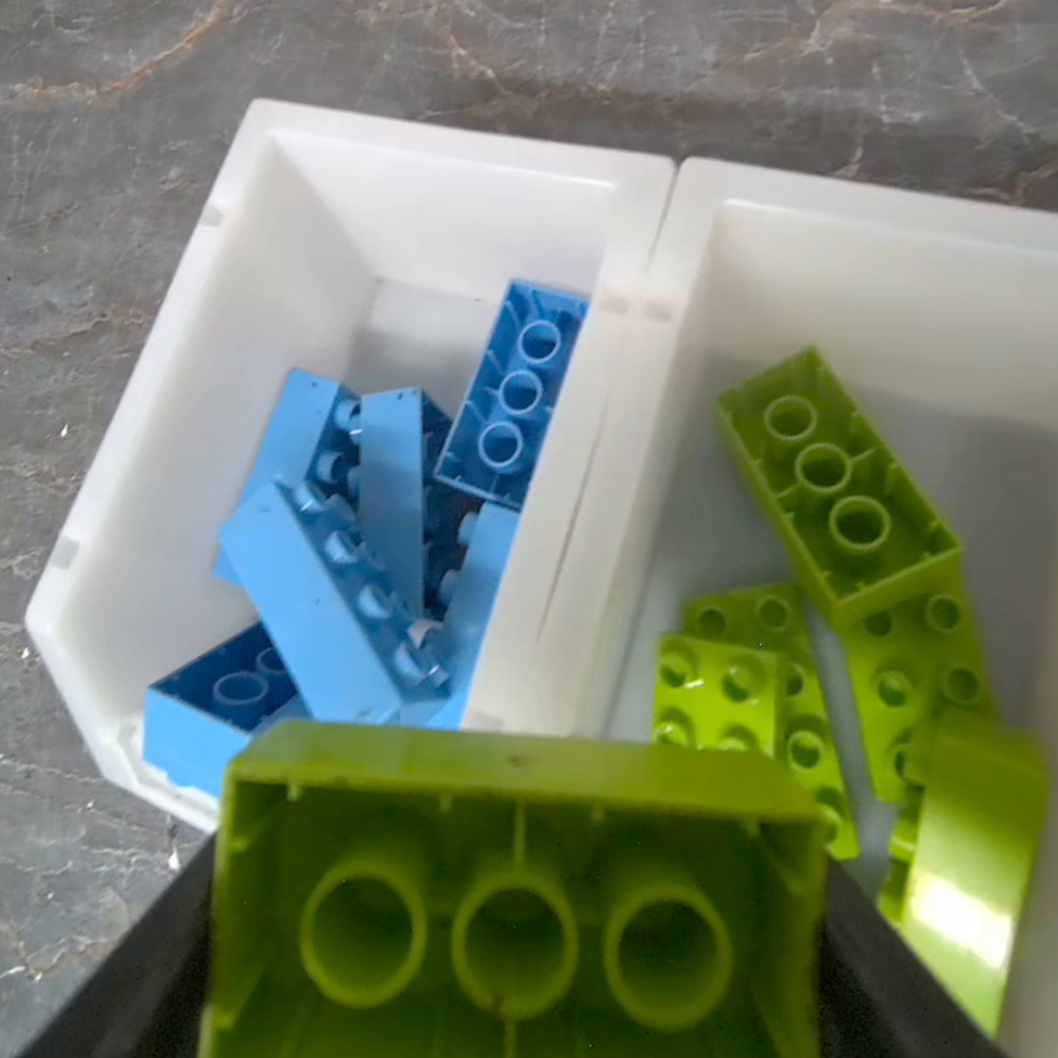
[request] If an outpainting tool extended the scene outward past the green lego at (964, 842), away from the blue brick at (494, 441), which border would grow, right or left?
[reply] right
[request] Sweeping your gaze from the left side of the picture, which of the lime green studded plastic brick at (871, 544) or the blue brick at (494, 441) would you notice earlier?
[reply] the blue brick
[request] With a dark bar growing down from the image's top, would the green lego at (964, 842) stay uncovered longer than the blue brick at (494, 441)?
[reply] yes
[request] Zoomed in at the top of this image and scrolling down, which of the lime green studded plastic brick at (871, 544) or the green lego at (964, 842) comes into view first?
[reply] the lime green studded plastic brick
